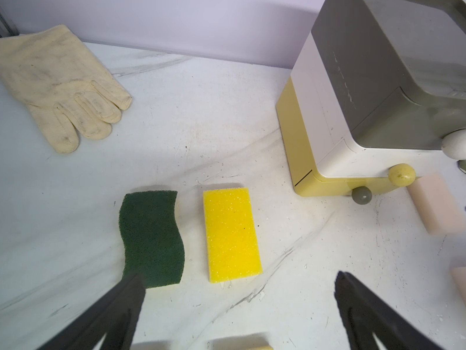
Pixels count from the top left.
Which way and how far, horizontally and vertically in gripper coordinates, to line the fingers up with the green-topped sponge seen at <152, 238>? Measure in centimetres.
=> 11.1 centimetres left; 9.3 centimetres down
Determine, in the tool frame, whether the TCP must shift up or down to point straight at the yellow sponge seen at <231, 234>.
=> down
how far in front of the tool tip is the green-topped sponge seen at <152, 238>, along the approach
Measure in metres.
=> around 0.121 metres
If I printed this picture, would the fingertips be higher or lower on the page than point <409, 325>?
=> higher
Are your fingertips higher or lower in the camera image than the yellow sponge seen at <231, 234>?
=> lower
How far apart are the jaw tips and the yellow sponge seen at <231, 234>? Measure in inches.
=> around 7.0 inches
